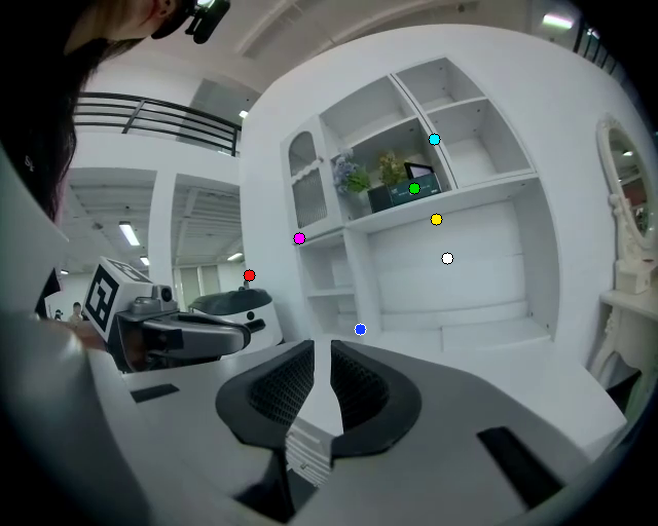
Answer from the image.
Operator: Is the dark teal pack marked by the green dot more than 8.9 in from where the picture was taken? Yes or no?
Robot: yes
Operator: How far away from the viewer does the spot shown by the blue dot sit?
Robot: 23 in
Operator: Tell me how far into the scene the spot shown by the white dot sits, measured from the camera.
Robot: 23 in
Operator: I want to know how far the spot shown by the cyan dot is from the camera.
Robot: 15 in
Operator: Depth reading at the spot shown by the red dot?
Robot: 62 in
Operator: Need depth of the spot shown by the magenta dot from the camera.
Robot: 28 in
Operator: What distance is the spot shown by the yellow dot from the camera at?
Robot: 23 in
